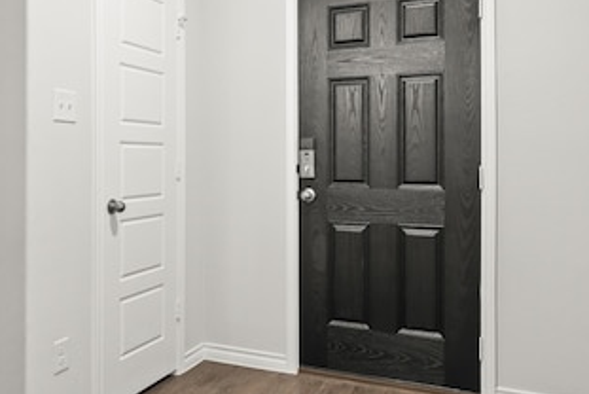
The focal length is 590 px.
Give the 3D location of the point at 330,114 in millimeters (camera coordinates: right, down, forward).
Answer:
(183, -441, 3127)

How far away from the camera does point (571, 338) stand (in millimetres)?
2766

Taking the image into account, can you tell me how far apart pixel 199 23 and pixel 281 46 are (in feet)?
1.75

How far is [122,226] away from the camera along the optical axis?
2722mm

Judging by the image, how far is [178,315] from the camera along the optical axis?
3184mm

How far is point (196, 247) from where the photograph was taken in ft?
11.0

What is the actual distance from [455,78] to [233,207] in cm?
137

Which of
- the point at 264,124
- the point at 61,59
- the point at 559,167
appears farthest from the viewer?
the point at 264,124

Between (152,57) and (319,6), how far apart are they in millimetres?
926

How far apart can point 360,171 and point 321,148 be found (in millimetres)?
247

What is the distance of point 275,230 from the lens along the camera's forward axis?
3.25 meters

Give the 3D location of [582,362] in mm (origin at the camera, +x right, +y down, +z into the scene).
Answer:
(1258, 724, 2756)

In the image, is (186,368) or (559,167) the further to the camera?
(186,368)

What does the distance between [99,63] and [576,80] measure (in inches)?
83.2

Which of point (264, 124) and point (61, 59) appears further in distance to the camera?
point (264, 124)

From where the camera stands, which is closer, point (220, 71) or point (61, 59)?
point (61, 59)

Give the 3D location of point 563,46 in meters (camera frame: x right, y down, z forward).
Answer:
(1.19, -0.68, 2.71)

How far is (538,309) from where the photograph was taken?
9.22ft

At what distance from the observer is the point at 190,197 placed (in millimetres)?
3267

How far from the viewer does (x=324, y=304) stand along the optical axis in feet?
10.5

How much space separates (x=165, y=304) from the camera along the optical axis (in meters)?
3.07

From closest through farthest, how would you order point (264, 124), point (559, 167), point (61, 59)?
1. point (61, 59)
2. point (559, 167)
3. point (264, 124)

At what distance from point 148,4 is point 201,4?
54cm
